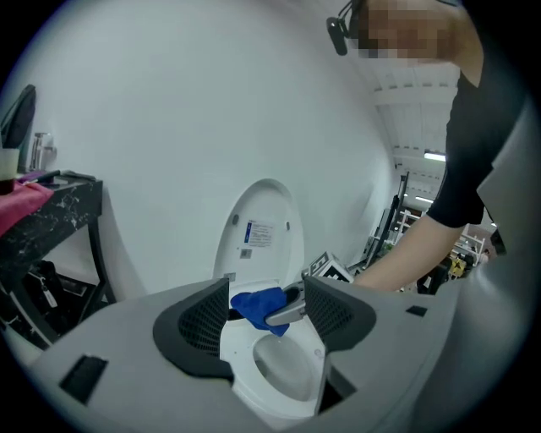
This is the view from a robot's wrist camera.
Operator: which is nearer, point (358, 222) or point (246, 264)
Robot: Looks like point (246, 264).
Operator: What's the distance from my viewpoint to point (190, 234)?
Robot: Its depth is about 40.2 cm.
Operator: Point (364, 164) is less than 49 cm from camera, true?
Robot: no
